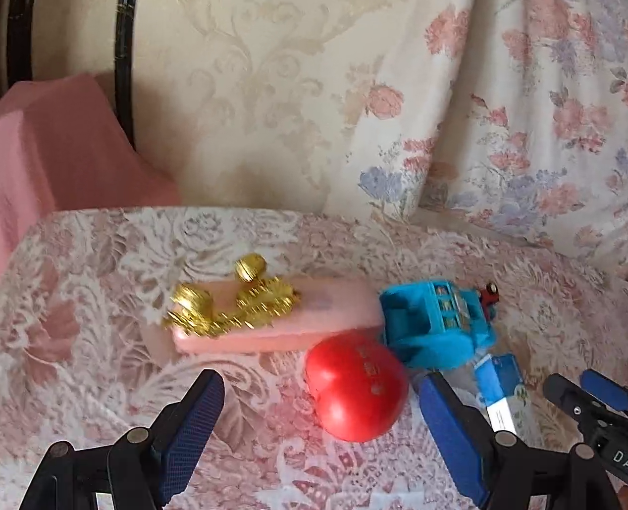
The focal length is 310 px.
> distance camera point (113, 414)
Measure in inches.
About 5.8 in from the camera.
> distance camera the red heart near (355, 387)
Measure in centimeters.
14.9 cm, roughly.
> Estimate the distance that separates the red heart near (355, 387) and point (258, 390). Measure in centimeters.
Roughly 7.1 cm in a straight line.
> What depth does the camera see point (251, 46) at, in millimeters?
Roughly 448 mm from the viewpoint.
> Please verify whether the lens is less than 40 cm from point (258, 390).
Yep
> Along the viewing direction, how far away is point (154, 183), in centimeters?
55.4 cm from the camera.
